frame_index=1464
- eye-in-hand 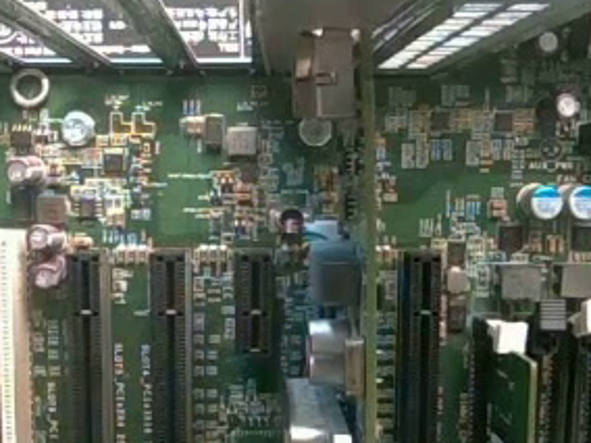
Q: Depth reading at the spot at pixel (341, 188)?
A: 20.6 cm.
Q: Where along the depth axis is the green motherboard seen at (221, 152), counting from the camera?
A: 20.4 cm.
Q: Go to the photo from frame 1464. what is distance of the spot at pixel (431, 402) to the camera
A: 20.6 cm.
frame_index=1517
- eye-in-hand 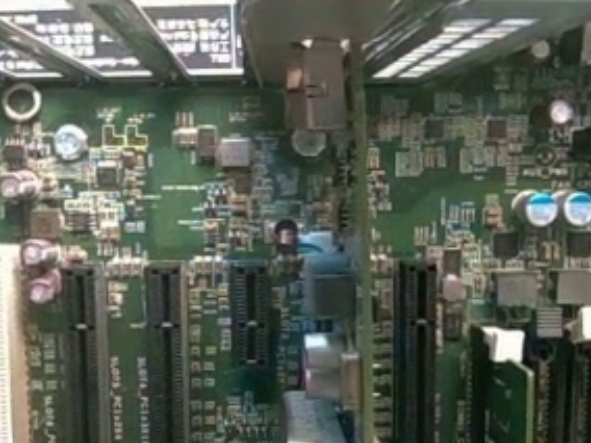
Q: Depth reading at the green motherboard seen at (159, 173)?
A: 20.3 cm.
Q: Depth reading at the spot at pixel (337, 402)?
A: 15.4 cm.
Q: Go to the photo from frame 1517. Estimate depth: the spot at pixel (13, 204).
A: 20.1 cm.
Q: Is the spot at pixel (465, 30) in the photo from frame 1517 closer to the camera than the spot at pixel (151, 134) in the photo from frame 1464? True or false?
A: True.
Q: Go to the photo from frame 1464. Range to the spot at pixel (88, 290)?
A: 20.0 cm.
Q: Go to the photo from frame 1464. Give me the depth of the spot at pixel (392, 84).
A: 20.4 cm.
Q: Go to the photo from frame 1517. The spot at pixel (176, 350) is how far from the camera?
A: 19.9 cm.
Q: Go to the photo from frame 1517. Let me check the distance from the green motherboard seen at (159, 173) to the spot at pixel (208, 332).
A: 4.2 cm.
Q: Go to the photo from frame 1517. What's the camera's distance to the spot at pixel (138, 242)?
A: 20.3 cm.
